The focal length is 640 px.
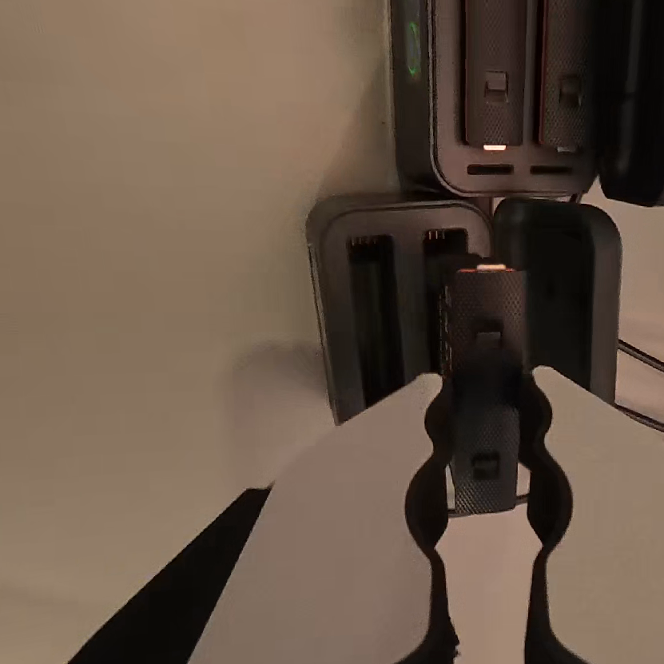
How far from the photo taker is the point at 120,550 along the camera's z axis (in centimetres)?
24.2

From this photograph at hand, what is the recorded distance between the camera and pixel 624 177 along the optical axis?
0.534 feet

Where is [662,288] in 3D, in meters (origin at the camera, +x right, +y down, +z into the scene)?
(0.129, -0.018, 0.234)

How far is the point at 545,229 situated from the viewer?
15.5cm

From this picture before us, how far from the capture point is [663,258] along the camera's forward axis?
0.757ft

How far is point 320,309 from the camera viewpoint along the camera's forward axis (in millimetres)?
181

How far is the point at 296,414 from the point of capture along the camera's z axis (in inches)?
9.25

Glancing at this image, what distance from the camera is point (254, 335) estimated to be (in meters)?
0.227

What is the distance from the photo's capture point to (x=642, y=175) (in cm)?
15.1

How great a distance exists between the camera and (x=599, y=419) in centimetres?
10.2
